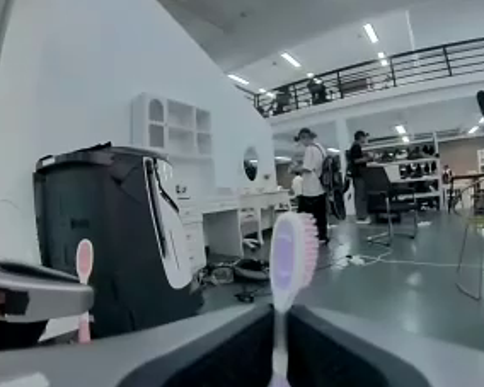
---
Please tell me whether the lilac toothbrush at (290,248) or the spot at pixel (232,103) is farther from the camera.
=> The spot at pixel (232,103)
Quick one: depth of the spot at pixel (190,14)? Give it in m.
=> 5.9m
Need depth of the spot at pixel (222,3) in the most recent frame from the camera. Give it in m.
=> 5.5m
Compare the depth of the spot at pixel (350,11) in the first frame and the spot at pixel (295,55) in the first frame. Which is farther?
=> The spot at pixel (295,55) in the first frame
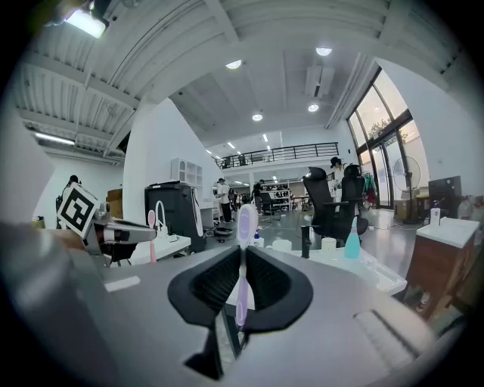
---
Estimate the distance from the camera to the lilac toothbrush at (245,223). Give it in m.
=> 0.1m
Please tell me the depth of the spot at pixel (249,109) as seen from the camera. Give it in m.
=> 5.4m
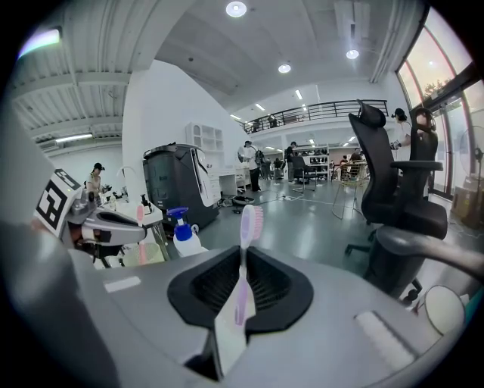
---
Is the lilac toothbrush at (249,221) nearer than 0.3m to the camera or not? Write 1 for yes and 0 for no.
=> 1
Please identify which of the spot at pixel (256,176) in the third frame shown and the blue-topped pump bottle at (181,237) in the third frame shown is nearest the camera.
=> The blue-topped pump bottle at (181,237) in the third frame shown
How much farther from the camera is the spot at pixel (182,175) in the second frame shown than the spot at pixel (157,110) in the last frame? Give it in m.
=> 1.0m
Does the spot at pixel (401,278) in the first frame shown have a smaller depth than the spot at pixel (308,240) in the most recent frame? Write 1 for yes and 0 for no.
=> 0
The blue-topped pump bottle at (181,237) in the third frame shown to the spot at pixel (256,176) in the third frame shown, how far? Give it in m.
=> 3.3m
